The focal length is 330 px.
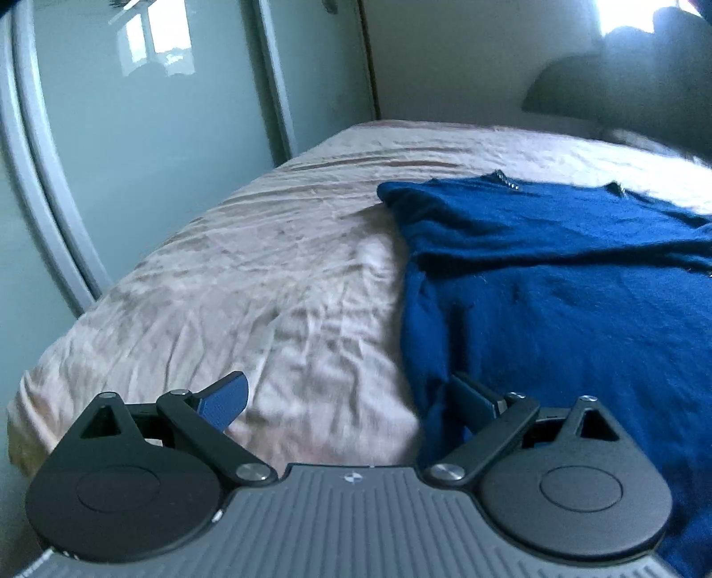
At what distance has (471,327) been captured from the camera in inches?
6.87

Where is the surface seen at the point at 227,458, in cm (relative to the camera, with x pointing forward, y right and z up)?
(6.4, -2.8, -3.6)

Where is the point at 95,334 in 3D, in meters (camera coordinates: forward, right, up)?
(0.218, -0.218, -0.032)

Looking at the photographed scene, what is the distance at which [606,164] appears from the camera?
0.422m

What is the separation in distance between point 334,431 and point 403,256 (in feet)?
0.492

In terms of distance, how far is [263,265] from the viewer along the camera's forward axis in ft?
0.864

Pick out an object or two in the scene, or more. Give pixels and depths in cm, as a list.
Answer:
- glossy sliding wardrobe door [134,134]: 51.7 cm
- dark blue sweater [556,285]: 19.4 cm
- pale pink sheet [267,285]: 23.8 cm

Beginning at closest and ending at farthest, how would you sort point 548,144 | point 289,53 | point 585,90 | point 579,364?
point 579,364 → point 548,144 → point 289,53 → point 585,90

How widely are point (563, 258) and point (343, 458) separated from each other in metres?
0.207

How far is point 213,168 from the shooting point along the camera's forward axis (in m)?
0.744

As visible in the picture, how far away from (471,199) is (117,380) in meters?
0.325

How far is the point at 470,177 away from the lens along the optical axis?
38.5 cm

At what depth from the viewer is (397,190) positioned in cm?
29.5

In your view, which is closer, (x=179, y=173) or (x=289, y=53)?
(x=179, y=173)

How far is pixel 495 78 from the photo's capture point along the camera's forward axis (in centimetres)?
116.2

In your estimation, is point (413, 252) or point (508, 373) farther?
point (413, 252)

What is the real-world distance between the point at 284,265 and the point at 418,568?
9.41 inches

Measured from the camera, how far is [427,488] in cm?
5.6
